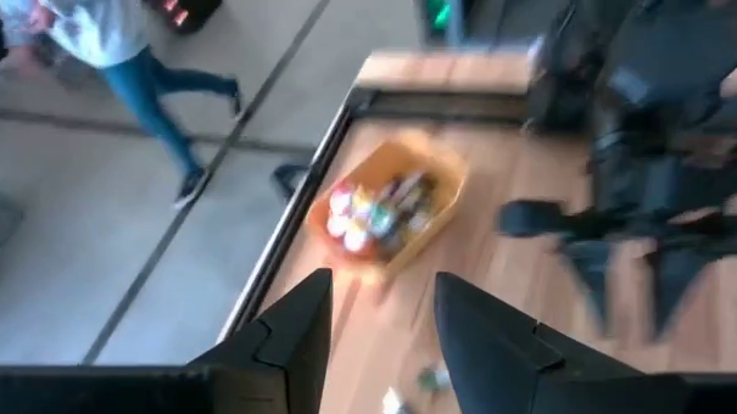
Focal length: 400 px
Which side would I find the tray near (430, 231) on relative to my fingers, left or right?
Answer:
right
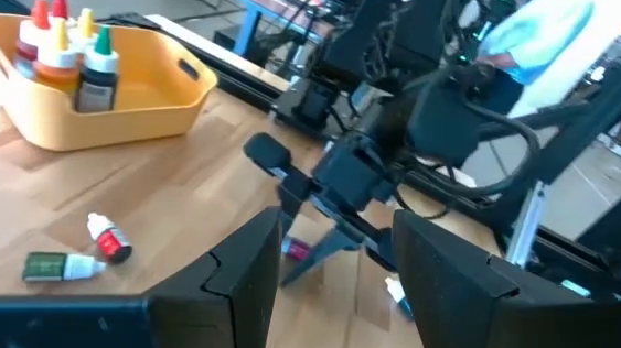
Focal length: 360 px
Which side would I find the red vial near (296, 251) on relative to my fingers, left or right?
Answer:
left
